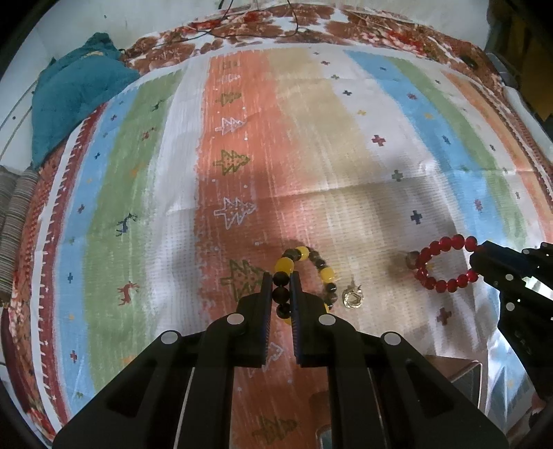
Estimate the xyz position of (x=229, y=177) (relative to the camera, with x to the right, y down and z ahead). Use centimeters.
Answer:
(-5.7, -5.6, 22.8)

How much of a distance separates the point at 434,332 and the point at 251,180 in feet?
0.848

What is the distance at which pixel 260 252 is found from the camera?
7.69 inches

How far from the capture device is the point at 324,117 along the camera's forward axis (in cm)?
26.3

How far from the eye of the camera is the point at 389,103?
0.913ft

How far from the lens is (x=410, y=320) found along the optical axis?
165mm

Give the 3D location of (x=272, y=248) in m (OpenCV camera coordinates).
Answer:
(-0.007, 0.019, 0.197)

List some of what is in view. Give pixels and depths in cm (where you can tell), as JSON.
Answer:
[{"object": "striped patterned mat", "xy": [311, 155], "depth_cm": 23.8}, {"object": "teal cloth", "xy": [76, 93]}, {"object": "yellow-and-dark beaded bracelet", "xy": [323, 273]}]

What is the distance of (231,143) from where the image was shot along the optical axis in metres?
0.247

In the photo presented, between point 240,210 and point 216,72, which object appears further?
point 216,72

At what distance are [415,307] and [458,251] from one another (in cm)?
9.1

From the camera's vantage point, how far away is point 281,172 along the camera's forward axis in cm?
22.9

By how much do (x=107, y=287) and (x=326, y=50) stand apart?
23.81 inches

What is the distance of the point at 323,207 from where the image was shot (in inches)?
8.37

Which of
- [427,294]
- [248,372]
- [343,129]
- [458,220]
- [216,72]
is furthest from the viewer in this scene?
[216,72]

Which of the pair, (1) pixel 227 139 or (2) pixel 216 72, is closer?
(1) pixel 227 139

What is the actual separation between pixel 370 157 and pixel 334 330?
0.226m

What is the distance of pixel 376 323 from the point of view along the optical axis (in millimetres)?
167
